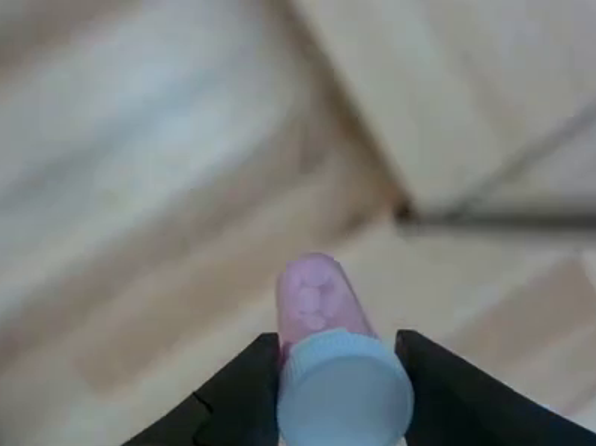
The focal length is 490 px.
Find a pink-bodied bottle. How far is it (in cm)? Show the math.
Pixel: (343, 410)
Endpoints: (282, 360), (397, 360)
Size in the image = 397 − 282 = 115 px
Physical size ≈ 2.1 cm
Depth = focal length × physical size ÷ size in the image = 490 × 2.1 ÷ 115 = 8.9 cm
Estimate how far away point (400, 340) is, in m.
0.101
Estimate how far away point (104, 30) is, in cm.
26.5
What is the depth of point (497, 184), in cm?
26.4
